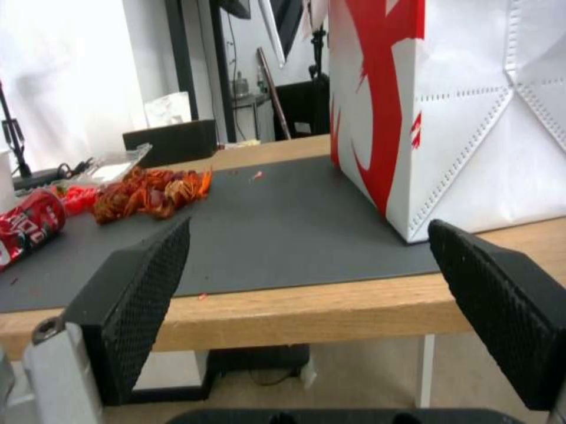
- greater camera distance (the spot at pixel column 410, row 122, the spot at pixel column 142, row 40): The spot at pixel column 142, row 40
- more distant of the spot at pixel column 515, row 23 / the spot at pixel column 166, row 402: The spot at pixel column 166, row 402
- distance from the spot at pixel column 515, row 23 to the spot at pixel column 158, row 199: 42.4 cm
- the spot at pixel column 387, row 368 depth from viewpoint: 116.2 cm
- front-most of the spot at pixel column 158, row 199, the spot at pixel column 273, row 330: The spot at pixel column 273, row 330
